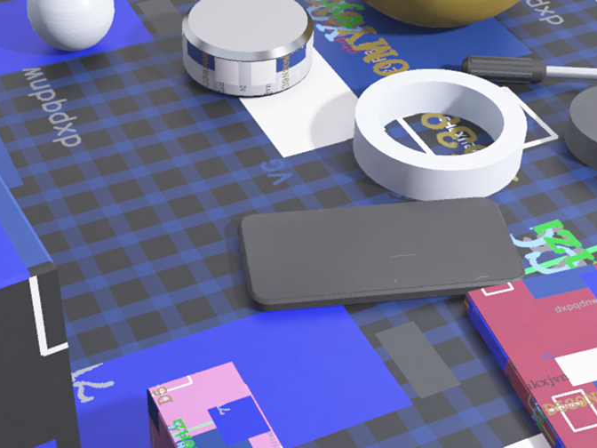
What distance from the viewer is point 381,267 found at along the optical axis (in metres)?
0.66

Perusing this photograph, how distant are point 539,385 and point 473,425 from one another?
3.8 centimetres

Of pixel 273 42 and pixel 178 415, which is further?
pixel 273 42

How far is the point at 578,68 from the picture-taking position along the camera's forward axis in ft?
2.64

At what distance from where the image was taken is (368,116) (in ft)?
2.42

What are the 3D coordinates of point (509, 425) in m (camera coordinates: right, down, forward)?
(0.101, 0.096, 0.592)

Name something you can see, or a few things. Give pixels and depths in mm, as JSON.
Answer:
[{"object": "can", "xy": [247, 45], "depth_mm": 771}, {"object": "phone", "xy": [376, 252], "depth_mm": 669}]

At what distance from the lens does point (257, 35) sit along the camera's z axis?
30.75 inches

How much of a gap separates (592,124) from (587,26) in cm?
14.6

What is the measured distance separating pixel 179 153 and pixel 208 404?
0.775 ft

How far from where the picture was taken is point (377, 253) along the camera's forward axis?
2.194ft

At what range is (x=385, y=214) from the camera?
694 millimetres

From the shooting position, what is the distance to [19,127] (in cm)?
75.8

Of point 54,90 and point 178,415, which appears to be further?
point 54,90

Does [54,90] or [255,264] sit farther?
[54,90]

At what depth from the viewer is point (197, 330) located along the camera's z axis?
632 millimetres

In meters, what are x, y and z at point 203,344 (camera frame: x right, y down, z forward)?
(-0.048, 0.061, 0.625)

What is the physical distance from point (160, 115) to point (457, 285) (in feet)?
0.76
